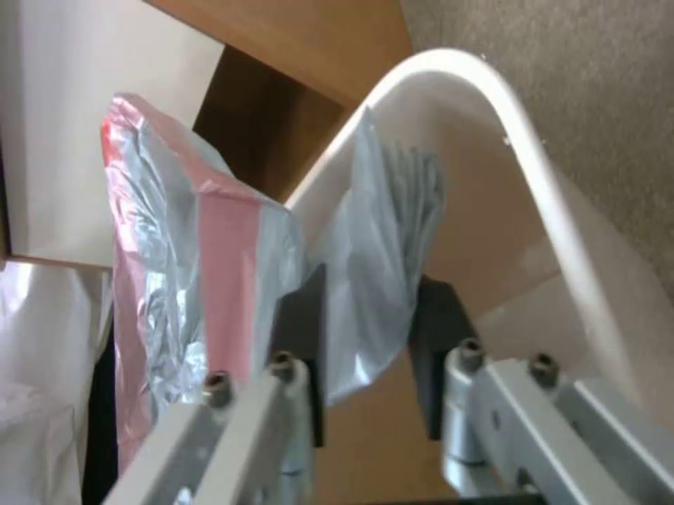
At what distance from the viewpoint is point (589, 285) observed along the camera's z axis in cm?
8.1

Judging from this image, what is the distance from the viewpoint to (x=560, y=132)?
344 mm

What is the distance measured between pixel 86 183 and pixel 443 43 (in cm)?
44.9

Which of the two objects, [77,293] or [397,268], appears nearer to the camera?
[397,268]

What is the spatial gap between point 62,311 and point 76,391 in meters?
0.102

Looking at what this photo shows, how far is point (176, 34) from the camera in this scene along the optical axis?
0.276 metres

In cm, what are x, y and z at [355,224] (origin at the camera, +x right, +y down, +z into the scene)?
(0.7, -0.8, 12.1)

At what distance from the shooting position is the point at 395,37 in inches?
19.88

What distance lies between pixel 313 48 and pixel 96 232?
12.66 inches

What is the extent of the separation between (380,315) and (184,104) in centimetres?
29.4

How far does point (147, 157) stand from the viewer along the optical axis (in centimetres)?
18.8

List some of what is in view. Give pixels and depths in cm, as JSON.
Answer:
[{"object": "garbage bag", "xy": [372, 280], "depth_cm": 11.6}]

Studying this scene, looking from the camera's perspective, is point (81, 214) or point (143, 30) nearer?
point (143, 30)

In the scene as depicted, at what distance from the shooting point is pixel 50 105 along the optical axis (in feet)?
0.955

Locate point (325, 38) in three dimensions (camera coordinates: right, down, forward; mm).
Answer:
(-13, -181, 382)

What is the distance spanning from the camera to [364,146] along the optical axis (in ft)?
0.398

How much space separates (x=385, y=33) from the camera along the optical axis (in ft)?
1.608

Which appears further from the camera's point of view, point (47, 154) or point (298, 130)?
point (298, 130)
